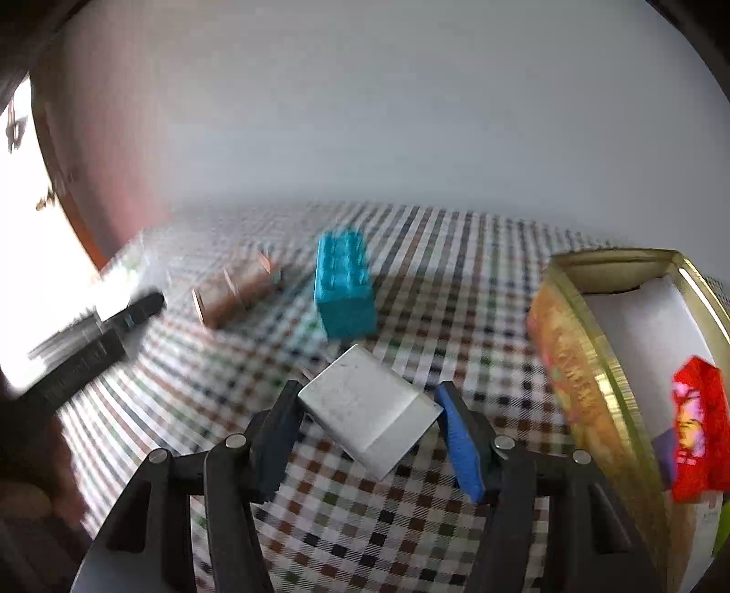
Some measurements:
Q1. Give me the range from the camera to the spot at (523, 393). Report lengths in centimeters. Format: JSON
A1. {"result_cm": 14.9}

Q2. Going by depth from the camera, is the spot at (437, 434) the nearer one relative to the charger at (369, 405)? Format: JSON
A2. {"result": false}

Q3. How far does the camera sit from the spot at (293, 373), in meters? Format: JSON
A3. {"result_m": 0.177}

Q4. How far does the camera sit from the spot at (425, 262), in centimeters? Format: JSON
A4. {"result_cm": 24.1}

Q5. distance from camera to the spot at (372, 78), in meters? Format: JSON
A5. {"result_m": 0.209}

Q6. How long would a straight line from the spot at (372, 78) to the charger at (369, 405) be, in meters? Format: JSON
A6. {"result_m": 0.289}

